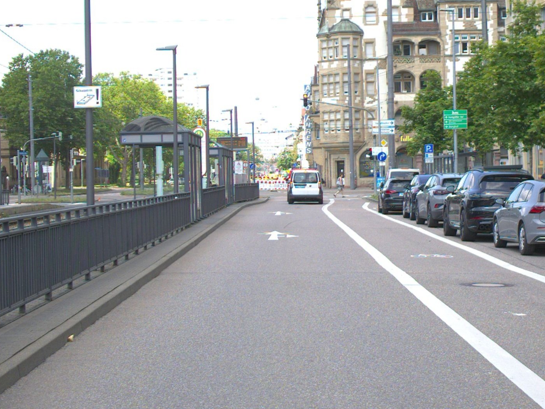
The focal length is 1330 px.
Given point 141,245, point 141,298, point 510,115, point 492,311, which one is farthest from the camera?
point 510,115

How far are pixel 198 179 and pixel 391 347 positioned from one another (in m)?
24.4

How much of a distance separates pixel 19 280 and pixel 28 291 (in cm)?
48

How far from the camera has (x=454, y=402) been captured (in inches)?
356

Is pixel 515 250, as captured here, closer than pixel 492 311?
No

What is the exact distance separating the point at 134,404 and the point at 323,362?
7.98 ft

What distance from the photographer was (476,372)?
10396 mm

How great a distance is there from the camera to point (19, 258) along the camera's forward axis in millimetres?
12432

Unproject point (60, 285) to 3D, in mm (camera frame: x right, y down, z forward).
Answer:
(-2310, 875, 14560)

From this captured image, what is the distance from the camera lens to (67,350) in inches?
444

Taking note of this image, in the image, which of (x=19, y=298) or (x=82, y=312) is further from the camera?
(x=82, y=312)

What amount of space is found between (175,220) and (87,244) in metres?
11.6

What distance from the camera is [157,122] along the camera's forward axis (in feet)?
123

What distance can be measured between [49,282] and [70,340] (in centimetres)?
243

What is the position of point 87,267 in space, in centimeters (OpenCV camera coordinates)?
(-228, 77, 1646)

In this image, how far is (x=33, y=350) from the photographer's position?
10689mm

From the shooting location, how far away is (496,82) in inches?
1961

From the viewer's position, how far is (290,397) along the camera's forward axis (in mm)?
9218

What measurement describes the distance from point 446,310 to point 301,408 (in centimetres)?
656

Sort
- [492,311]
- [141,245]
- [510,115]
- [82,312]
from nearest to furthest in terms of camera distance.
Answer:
[82,312] → [492,311] → [141,245] → [510,115]

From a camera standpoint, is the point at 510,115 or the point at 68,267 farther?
the point at 510,115

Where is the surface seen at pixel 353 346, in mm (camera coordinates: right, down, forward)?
(731, 1266, 11920)

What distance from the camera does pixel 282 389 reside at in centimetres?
962
